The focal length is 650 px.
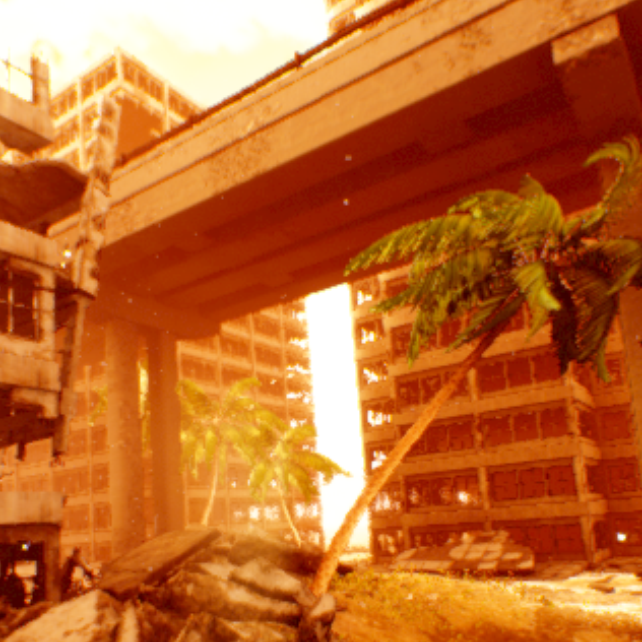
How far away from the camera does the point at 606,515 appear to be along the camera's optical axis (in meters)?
36.0

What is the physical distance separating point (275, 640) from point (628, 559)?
28716 millimetres

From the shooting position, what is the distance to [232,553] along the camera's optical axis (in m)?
17.7

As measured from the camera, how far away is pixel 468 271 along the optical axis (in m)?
14.2

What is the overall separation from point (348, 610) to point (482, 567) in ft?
52.7

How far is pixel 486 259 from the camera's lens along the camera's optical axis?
14.4 metres

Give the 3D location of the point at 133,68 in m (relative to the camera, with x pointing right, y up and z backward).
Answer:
(-15.78, 20.28, -58.23)

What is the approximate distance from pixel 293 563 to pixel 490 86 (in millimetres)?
15559

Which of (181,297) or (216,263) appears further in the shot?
(181,297)

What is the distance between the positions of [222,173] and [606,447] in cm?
2600

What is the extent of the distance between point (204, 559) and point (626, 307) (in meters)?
15.2

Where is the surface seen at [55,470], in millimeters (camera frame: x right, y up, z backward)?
(-21986, -12425, -51449)

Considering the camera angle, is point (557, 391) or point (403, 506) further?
point (403, 506)

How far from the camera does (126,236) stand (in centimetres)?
2872

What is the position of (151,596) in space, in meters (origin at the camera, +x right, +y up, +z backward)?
(-2.87, -4.64, -10.18)

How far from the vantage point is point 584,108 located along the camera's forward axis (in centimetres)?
2119

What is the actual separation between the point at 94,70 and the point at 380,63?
43.4 metres

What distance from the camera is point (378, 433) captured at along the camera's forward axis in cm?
4479

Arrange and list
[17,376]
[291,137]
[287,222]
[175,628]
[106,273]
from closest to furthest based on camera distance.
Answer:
[175,628], [17,376], [291,137], [287,222], [106,273]

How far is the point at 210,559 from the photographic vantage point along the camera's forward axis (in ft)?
63.9

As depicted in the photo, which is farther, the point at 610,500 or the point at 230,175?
the point at 610,500

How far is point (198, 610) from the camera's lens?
9970mm

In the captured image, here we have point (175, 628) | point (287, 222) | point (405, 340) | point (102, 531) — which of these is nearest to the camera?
point (175, 628)
